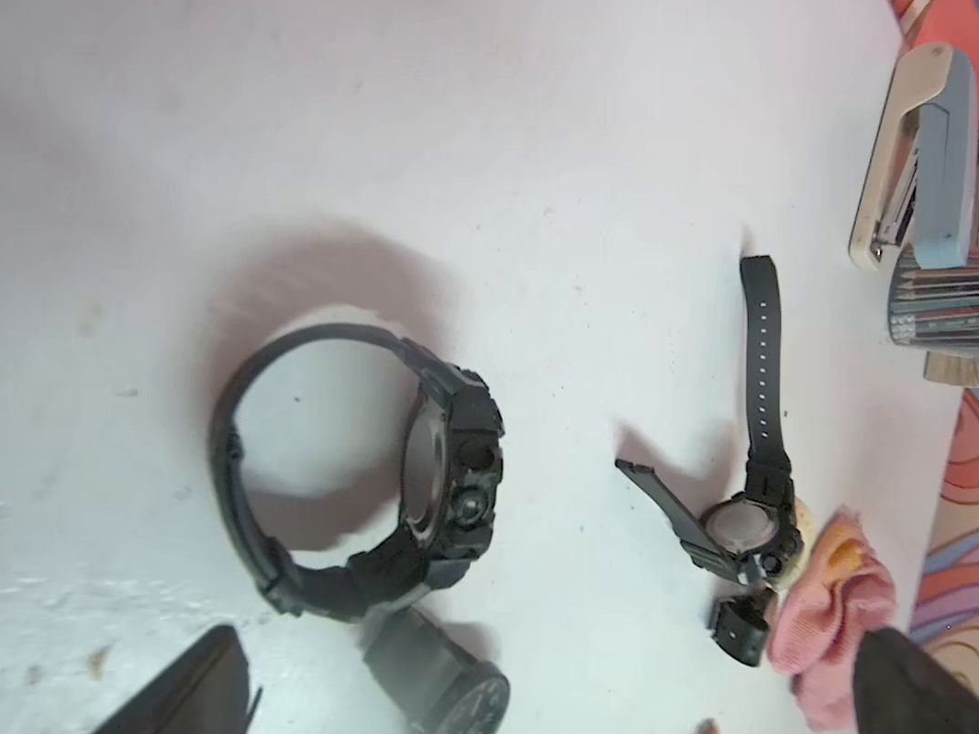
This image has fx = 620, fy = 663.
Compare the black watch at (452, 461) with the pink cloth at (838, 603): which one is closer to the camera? black watch
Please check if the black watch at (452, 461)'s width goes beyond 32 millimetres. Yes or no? Yes
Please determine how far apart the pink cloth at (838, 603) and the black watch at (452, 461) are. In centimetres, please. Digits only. 42.7
